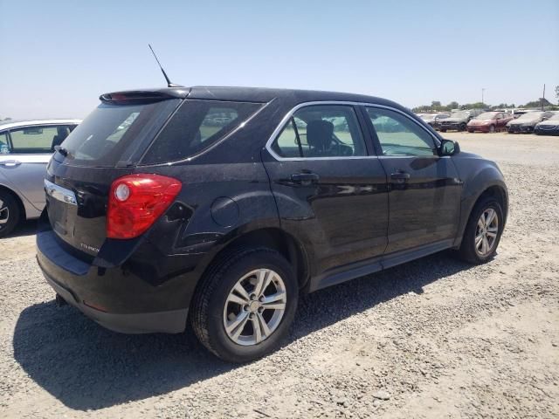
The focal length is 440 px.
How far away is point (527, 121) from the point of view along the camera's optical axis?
30734 millimetres

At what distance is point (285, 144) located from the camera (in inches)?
121

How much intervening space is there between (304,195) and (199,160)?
2.64 ft

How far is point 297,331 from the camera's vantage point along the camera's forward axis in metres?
3.41

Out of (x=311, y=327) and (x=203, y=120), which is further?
(x=311, y=327)

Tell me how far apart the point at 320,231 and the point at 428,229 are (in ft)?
4.73

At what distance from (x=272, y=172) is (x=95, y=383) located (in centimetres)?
174

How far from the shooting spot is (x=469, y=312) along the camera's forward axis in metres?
3.71

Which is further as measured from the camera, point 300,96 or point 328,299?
point 328,299

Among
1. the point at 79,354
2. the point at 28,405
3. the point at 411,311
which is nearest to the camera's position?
the point at 28,405

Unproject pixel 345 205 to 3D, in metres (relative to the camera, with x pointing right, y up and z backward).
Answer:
(0.51, 0.03, -3.37)

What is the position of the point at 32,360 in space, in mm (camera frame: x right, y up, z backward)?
(-1669, -1019, -2967)

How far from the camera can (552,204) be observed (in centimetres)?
801

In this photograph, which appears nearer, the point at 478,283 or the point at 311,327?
the point at 311,327

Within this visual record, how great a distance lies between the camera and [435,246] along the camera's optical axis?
4312 mm

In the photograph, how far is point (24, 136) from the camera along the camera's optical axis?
6289 mm

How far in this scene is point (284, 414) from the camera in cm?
246

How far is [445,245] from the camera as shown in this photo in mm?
4430

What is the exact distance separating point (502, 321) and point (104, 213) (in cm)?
314

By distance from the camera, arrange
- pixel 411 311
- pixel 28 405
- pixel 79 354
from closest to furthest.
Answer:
pixel 28 405, pixel 79 354, pixel 411 311

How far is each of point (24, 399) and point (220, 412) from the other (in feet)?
3.82

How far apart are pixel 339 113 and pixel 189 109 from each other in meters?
1.36

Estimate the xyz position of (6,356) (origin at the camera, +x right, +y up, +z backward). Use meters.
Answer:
(-1.87, -1.01, -3.01)
